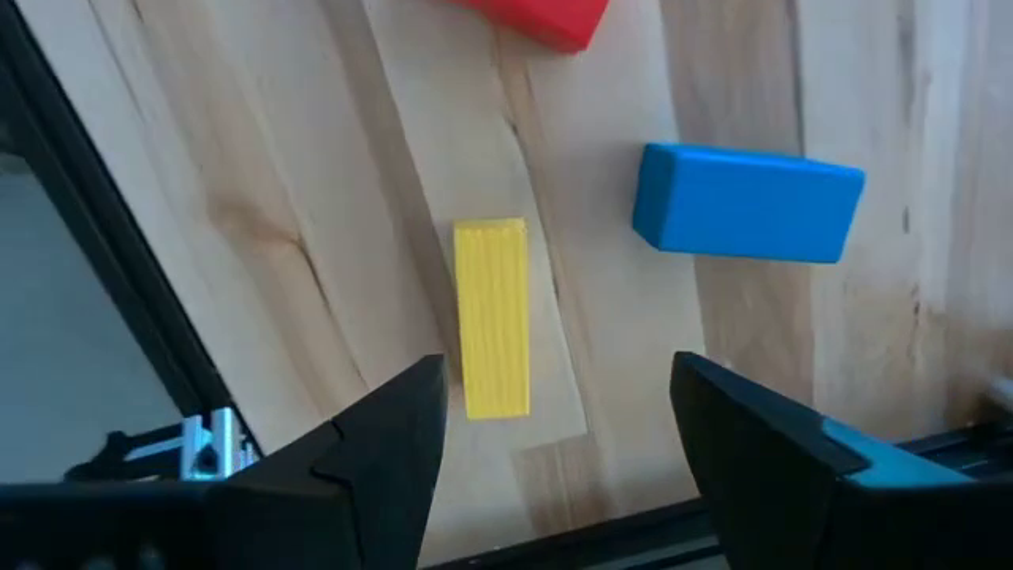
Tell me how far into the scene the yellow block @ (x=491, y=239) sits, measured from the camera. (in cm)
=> 16.8
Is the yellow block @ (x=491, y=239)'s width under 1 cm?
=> no
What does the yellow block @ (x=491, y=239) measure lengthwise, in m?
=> 0.072
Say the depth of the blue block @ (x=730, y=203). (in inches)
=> 6.0
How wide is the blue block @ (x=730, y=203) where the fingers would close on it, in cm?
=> 3.1
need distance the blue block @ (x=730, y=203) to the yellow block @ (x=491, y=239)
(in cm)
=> 7.4
